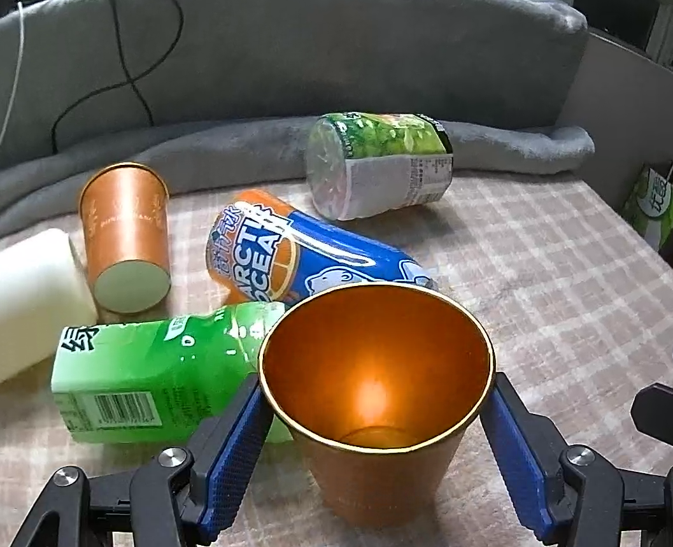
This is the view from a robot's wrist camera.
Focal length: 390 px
camera to the upright orange cup at x=379, y=401 distance pls
15.5 centimetres
Need depth of the surface at x=214, y=424 from the camera.
8.9 centimetres
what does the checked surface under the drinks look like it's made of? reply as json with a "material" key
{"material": "fabric"}
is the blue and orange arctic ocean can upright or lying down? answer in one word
lying
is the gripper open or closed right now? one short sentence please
it's partly open, with its fingers on either side of a cup.
